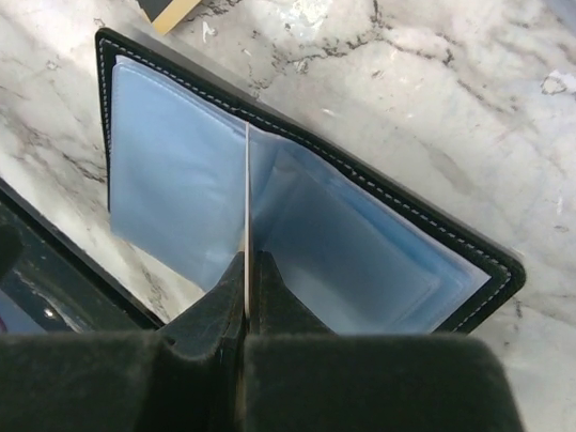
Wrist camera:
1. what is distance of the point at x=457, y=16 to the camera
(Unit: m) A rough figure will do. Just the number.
0.10
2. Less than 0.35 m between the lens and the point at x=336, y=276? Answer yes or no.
Yes.
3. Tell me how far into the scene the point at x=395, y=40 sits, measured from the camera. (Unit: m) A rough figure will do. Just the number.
0.11
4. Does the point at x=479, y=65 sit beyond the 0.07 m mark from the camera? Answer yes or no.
Yes.
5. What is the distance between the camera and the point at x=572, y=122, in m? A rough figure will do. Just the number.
0.10
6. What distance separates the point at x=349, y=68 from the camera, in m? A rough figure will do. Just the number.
0.12
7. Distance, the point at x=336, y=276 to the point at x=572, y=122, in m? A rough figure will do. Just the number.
0.08
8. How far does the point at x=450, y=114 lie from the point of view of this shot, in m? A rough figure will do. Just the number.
0.11
